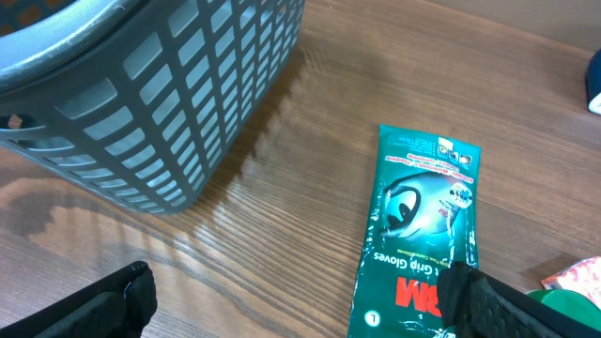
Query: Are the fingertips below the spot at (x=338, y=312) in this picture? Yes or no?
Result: no
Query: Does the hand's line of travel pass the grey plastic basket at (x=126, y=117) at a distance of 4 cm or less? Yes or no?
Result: no
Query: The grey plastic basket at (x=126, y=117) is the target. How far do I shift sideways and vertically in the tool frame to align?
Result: left 98 mm, up 23 mm
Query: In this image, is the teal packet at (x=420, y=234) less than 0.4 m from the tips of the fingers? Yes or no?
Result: yes
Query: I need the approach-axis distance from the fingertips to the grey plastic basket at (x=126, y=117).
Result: 96 mm
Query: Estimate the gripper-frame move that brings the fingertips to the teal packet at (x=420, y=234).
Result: right 139 mm, down 152 mm, forward 215 mm
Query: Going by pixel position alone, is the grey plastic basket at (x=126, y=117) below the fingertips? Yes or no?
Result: no
